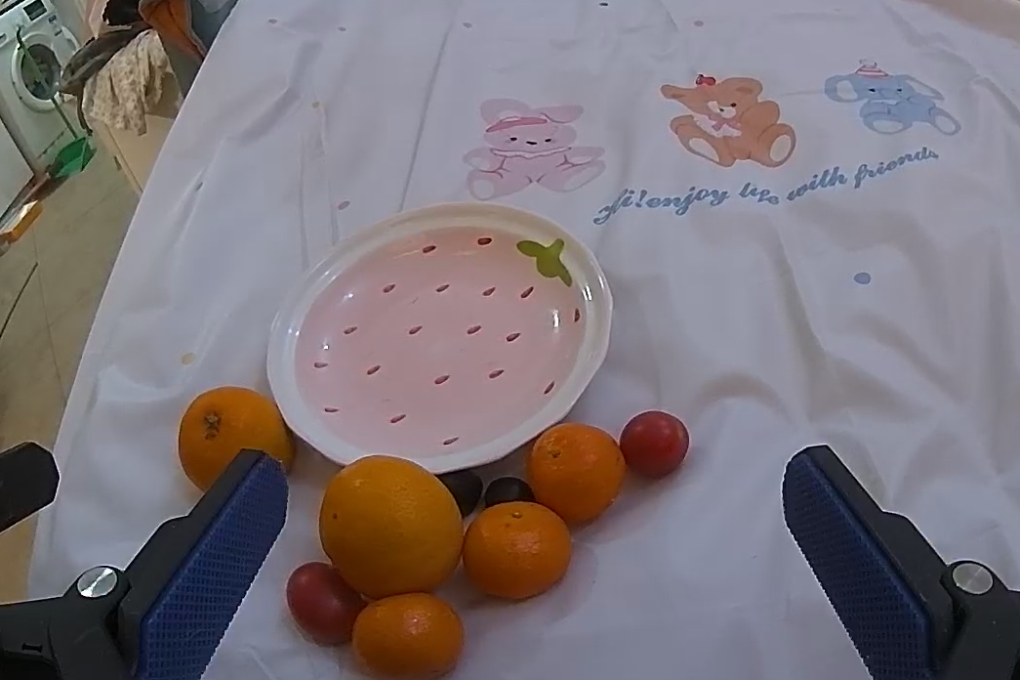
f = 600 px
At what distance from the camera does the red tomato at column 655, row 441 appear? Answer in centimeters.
roughly 25.7 centimeters
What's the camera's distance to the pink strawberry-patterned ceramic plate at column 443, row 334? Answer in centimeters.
roughly 35.6 centimeters
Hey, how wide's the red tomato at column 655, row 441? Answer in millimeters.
roughly 31 millimeters
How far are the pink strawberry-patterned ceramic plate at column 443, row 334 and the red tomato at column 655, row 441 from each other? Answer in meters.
roughly 0.152 meters
